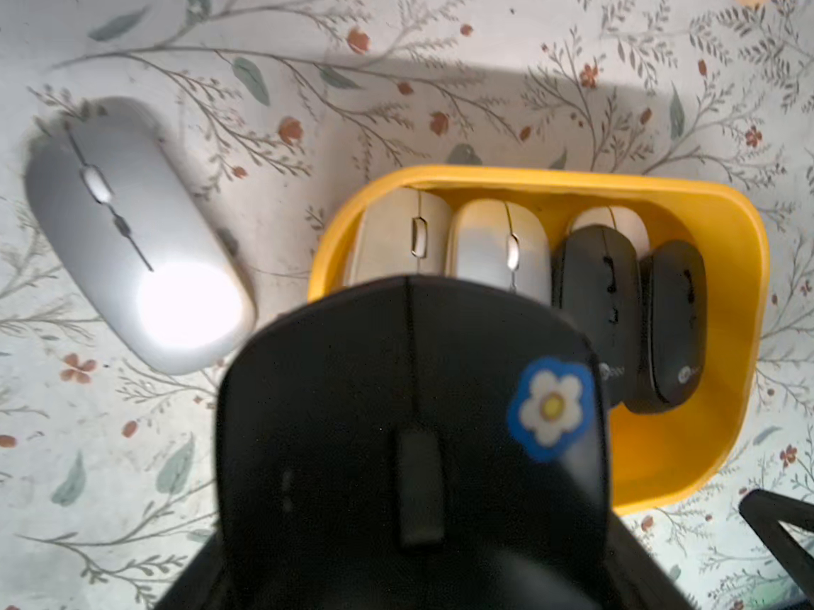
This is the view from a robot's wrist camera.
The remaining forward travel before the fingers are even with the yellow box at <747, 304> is 15.6 cm.
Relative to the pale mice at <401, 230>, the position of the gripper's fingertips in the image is lower.
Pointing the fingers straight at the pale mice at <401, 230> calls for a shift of 0.5 cm left and 0.0 cm up.
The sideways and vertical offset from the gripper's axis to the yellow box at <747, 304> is 18.1 cm right and 5.0 cm down.
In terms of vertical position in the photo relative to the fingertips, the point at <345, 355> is further up.
